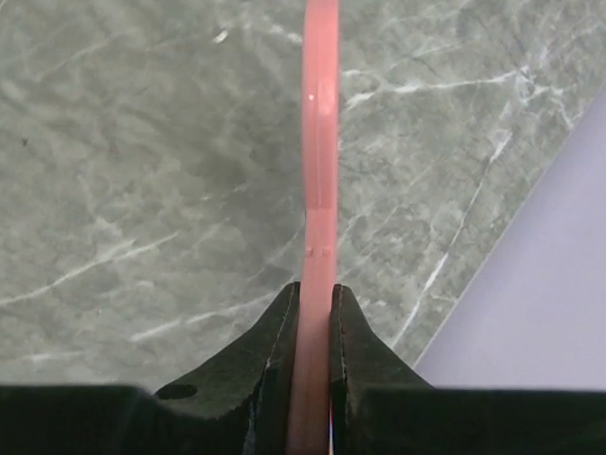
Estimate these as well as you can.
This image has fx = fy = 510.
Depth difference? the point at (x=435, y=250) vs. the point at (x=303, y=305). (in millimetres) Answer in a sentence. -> The camera's distance to the point at (x=435, y=250) is greater than its distance to the point at (x=303, y=305) by 248 mm.
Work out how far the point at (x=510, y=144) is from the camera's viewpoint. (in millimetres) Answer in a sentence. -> The photo places the point at (x=510, y=144) at a depth of 395 mm.
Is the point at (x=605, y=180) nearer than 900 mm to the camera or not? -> yes
